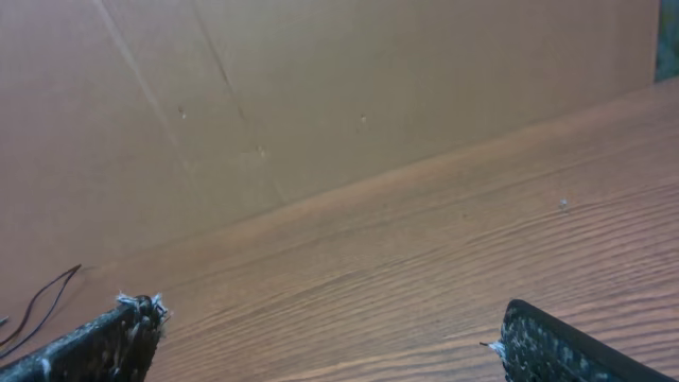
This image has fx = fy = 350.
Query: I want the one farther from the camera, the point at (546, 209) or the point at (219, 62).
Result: the point at (219, 62)
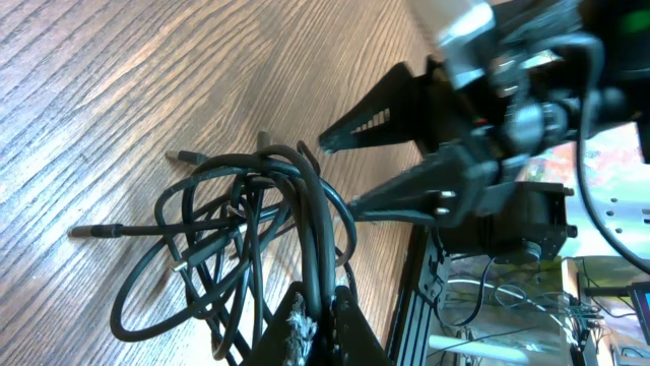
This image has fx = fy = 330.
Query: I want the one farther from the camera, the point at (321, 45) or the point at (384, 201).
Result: the point at (321, 45)
